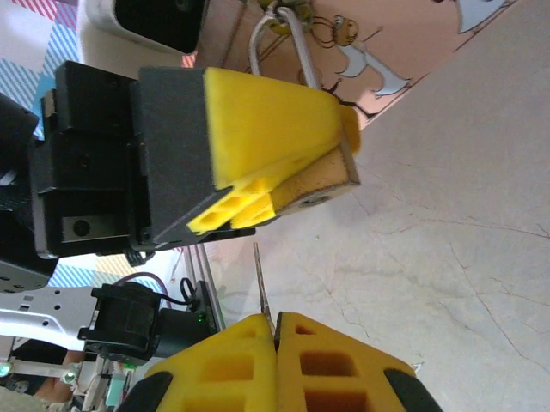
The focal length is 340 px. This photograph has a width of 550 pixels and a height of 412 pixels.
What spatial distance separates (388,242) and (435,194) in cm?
4.3

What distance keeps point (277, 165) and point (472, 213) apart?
0.134 m

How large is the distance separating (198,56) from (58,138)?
0.266 ft

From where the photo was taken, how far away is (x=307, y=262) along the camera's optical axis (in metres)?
0.299

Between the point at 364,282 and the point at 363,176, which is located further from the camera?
the point at 363,176

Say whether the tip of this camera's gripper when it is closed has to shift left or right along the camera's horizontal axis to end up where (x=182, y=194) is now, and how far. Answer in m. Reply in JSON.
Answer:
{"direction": "left", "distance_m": 0.028}

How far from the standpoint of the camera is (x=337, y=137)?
95 millimetres

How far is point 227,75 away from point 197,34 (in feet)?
0.259

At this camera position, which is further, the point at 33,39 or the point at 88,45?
the point at 33,39

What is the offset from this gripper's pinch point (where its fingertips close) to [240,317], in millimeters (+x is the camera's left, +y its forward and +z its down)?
(37, 295, 92)

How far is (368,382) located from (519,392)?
0.396 ft

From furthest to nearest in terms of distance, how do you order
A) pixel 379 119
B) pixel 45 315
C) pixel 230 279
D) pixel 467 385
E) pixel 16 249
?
pixel 230 279
pixel 45 315
pixel 379 119
pixel 16 249
pixel 467 385

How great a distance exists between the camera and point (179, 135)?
10.2 centimetres

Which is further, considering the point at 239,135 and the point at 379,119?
the point at 379,119

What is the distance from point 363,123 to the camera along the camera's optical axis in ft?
0.936

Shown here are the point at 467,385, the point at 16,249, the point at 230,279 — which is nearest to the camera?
the point at 467,385

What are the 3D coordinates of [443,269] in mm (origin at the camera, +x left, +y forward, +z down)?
(-93, 181, 34)

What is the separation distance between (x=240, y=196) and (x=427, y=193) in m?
0.145

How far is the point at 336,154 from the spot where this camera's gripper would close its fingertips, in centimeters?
5.3

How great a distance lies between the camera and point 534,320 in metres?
0.138

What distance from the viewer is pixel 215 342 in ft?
0.248

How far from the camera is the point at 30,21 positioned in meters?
0.535

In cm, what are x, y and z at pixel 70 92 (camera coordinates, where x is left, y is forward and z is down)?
(6.7, 11.2, -3.8)

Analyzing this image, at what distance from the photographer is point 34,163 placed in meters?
0.118

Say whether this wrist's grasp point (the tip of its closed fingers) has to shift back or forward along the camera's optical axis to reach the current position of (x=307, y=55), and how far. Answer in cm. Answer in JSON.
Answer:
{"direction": "forward", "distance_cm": 1.9}

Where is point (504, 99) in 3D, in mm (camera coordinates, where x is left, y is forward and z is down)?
(-125, 179, -58)

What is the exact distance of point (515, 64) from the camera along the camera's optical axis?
0.587 feet
